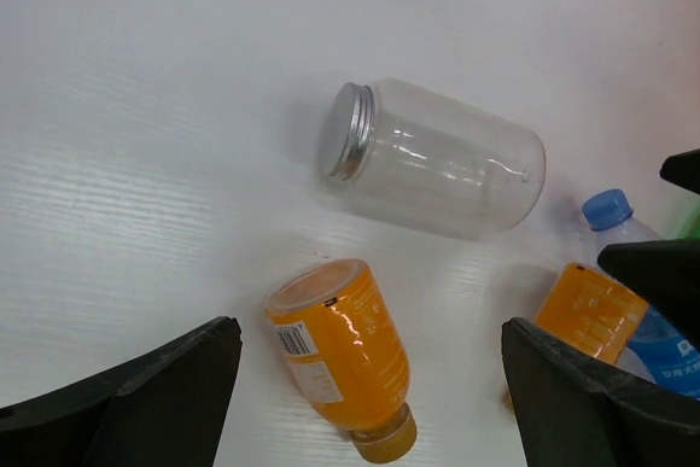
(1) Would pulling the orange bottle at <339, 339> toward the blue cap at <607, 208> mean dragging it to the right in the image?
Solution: Yes.
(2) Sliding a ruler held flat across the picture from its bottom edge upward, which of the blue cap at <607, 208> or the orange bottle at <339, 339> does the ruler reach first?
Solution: The orange bottle.
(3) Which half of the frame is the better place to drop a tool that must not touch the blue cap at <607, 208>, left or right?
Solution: Left.
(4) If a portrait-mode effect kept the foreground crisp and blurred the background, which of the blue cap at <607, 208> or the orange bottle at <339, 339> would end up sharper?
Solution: The orange bottle.
